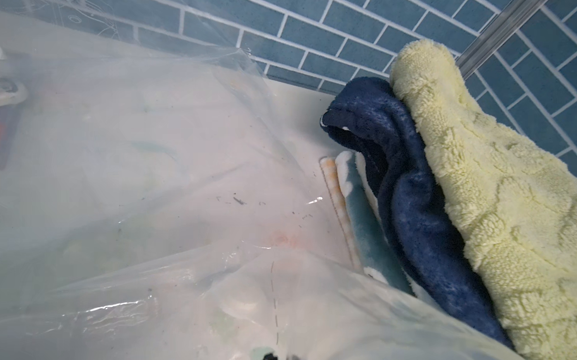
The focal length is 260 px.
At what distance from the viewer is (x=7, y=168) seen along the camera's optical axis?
23.2 centimetres

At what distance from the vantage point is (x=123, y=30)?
0.382 meters

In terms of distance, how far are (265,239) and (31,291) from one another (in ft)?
0.675

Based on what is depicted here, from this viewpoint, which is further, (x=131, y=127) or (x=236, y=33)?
(x=236, y=33)

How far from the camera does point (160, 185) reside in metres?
0.284

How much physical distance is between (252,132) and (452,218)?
0.891 feet

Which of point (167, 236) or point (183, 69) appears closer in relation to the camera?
point (167, 236)

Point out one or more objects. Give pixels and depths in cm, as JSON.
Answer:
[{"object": "vacuum bag", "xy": [122, 215], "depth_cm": 25.0}, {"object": "blanket", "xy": [524, 228], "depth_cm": 19.6}]

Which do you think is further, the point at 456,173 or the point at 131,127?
the point at 131,127

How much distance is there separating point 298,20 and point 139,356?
18.56 inches

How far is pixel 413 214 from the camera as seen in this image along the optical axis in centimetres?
23.9

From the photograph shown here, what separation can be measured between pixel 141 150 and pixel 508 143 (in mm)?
388

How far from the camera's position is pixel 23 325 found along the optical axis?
17.9cm

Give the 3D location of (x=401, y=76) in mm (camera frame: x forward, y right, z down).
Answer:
(277, 114, -95)

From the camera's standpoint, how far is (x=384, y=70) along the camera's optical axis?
0.573m

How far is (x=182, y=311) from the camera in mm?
226

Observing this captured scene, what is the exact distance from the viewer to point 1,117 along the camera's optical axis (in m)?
0.254

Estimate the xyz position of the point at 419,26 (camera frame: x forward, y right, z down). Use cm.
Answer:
(51.7, 24.1, -25.9)
